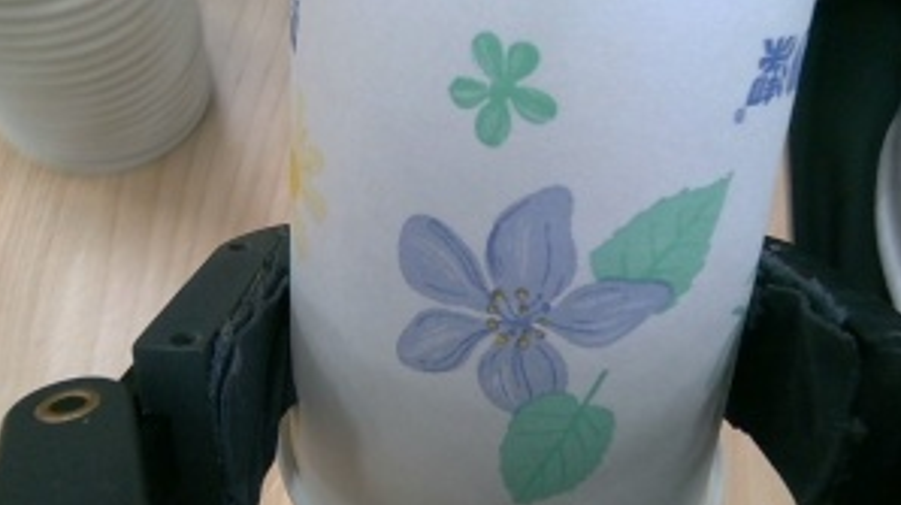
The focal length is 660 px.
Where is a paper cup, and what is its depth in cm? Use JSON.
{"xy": [548, 46], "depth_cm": 5.8}
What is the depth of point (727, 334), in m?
0.077
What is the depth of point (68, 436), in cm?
6.3
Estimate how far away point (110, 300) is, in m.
0.203
